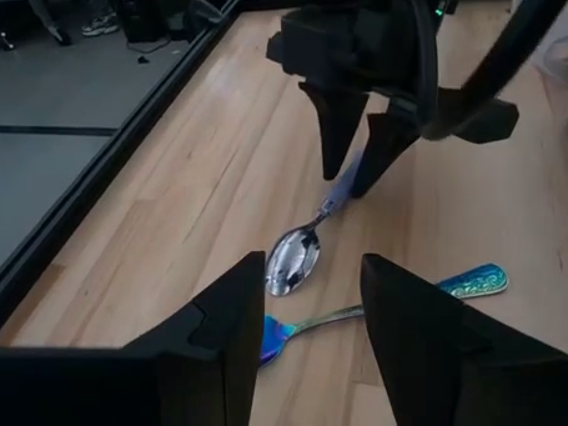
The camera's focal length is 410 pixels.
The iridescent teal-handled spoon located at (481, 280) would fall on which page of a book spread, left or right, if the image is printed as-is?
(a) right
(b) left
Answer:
a
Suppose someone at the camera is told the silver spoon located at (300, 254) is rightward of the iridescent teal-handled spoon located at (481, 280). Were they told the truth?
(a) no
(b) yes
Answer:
a
